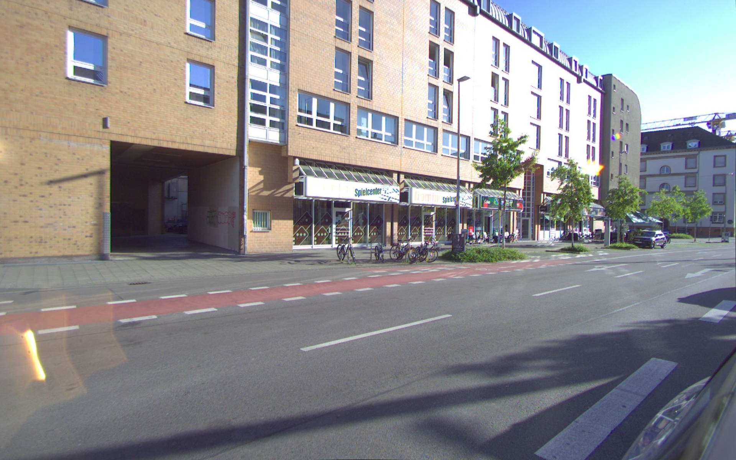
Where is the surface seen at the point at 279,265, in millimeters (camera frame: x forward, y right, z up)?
(14227, -3139, -1437)

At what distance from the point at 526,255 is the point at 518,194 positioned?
44.7 ft

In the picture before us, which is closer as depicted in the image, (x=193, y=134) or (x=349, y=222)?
(x=193, y=134)

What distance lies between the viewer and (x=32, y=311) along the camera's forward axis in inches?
264

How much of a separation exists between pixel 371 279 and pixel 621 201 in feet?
102

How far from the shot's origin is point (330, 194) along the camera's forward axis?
1993cm

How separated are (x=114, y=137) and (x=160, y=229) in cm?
1832

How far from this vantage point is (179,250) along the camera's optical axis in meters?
16.6

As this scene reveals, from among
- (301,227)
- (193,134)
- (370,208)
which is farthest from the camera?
(370,208)

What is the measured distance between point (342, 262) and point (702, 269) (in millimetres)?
13779

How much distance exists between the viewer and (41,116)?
42.1ft

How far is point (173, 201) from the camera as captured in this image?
36427 mm

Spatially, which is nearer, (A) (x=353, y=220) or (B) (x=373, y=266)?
(B) (x=373, y=266)

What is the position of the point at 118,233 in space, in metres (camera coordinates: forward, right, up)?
(25.90, -16.67, -0.54)

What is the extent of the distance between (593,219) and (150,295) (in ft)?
168

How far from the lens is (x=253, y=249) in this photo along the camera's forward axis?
728 inches

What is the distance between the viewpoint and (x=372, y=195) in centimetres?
2181

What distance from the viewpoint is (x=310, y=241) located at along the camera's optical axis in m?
21.1

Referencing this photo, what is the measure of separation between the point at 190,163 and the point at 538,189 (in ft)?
103

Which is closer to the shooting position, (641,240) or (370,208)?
(370,208)

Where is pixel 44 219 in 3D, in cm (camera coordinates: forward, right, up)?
(1292, -1081, 21)

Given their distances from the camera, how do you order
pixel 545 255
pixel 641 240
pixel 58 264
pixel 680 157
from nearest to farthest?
pixel 58 264 → pixel 545 255 → pixel 641 240 → pixel 680 157

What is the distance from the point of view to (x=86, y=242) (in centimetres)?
1368
